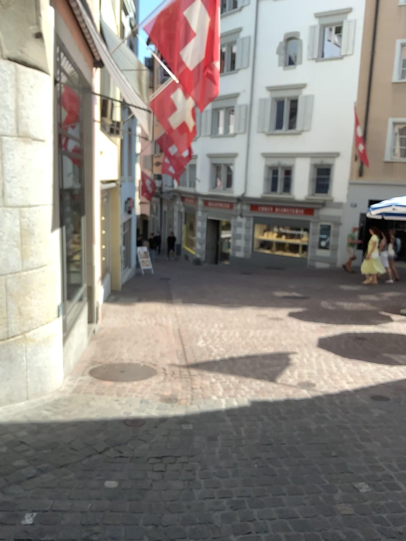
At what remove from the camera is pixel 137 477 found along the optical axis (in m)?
2.73

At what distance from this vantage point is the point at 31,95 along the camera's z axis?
344 cm

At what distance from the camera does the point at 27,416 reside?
344 centimetres

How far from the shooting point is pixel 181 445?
316 cm

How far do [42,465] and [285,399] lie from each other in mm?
2164

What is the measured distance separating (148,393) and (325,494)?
78.0 inches

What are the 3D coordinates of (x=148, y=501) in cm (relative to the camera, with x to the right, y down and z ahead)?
(-31, 127, 250)

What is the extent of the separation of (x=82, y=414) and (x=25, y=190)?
5.95 ft

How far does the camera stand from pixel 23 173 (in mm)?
3494

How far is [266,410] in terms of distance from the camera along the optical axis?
12.6 feet

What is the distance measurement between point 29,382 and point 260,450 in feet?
6.38

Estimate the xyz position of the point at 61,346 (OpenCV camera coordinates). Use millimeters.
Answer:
(-1328, 724, 4246)

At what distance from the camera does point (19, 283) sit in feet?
11.6

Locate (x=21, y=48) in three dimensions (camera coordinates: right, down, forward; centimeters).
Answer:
(-132, -159, 328)

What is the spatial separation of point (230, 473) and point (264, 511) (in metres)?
0.41

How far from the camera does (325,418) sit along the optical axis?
367cm

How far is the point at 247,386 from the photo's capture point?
4.42 metres

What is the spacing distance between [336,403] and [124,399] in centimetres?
185
